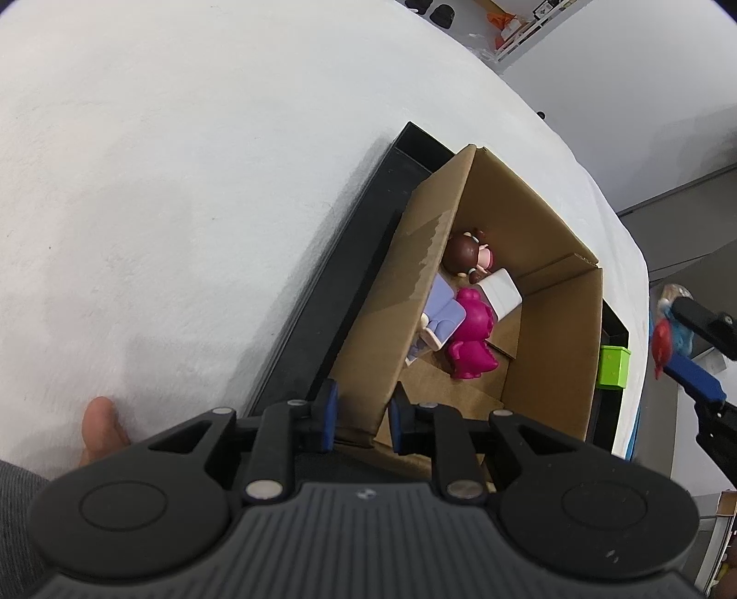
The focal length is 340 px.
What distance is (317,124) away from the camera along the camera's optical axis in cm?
25.3

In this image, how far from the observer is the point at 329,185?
0.802ft

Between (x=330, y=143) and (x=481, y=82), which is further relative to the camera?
(x=481, y=82)

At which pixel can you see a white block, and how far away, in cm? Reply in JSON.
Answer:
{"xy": [502, 290], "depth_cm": 25.7}

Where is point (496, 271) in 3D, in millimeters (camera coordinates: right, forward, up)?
(111, 274, 32)

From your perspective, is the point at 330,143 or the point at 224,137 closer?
the point at 224,137

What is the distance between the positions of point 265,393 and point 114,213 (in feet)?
0.502

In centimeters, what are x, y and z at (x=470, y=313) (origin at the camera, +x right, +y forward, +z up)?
(7.1, 22.4, -0.3)

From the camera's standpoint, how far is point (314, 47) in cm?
27.3

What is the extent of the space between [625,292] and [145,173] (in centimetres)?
62.2

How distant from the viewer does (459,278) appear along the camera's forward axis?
0.258 m

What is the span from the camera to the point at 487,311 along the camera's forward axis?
228 millimetres

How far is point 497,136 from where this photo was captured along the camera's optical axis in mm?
365

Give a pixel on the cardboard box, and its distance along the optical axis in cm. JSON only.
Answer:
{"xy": [548, 332], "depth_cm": 24.5}

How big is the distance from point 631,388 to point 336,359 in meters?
0.472

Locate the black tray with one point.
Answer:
[323,295]

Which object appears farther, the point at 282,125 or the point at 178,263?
the point at 282,125

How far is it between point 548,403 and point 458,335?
0.277 feet

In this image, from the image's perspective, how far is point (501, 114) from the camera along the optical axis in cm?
38.4

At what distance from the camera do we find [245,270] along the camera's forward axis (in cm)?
20.6
